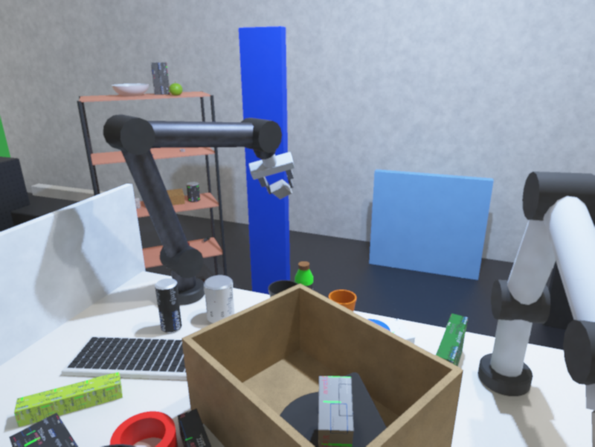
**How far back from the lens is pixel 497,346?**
0.9 m

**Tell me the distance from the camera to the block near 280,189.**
1.4 m

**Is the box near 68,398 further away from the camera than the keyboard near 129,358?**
no

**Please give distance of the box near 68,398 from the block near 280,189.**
0.8 m

